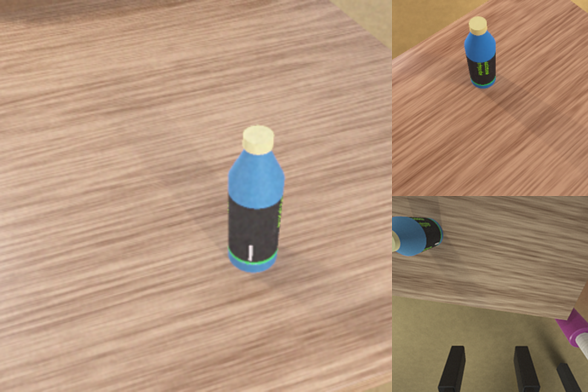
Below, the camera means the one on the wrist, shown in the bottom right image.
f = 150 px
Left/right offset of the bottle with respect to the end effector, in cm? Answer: left: 12.6 cm
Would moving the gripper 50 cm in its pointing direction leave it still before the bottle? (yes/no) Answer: no
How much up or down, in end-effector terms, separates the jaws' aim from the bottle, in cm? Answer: up: 6.9 cm
